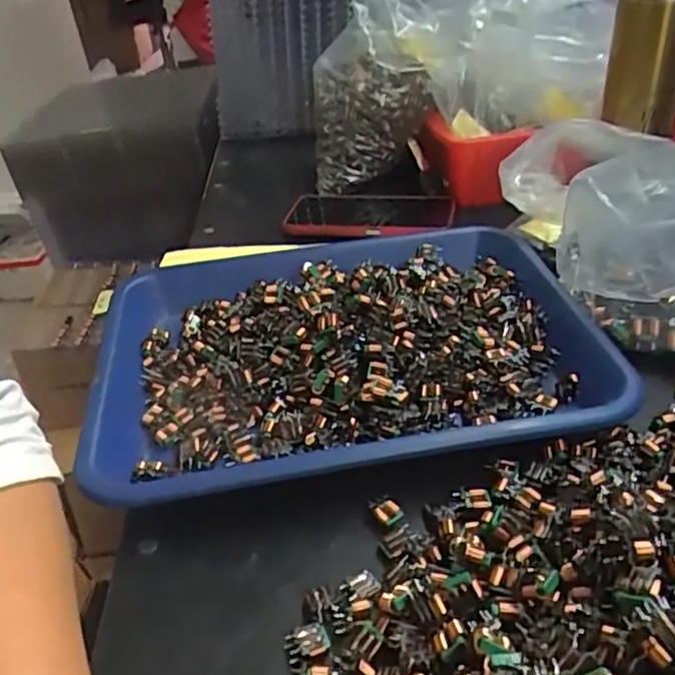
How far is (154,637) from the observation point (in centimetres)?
32.0

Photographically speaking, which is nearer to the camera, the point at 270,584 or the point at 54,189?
the point at 270,584

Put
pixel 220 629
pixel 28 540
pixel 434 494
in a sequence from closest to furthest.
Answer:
pixel 28 540
pixel 220 629
pixel 434 494

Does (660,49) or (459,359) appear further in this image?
(660,49)

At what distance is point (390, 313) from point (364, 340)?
0.081 ft

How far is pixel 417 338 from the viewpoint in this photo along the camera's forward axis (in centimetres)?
44.2

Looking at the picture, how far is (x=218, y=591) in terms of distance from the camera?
341 millimetres

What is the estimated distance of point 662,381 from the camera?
46.6 centimetres

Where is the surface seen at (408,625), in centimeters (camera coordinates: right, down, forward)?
(3.2, 13.0, 29.7)

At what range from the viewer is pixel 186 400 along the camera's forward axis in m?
0.44

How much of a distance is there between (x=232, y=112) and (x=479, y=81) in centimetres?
38.8

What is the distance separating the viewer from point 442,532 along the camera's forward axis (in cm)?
34.6

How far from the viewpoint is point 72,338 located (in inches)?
35.51

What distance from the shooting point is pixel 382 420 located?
1.325ft

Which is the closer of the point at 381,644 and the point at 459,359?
the point at 381,644

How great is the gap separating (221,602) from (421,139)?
0.52m

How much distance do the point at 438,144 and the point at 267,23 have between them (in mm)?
320

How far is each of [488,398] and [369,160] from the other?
0.37 meters

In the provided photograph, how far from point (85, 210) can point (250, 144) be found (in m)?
0.30

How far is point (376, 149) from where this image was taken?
2.295 ft

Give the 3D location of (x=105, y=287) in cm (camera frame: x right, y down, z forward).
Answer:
(-34.9, -7.5, 99.3)

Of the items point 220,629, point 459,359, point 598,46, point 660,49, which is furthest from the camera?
point 598,46

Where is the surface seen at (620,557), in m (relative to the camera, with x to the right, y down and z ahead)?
(0.106, 0.082, 0.246)
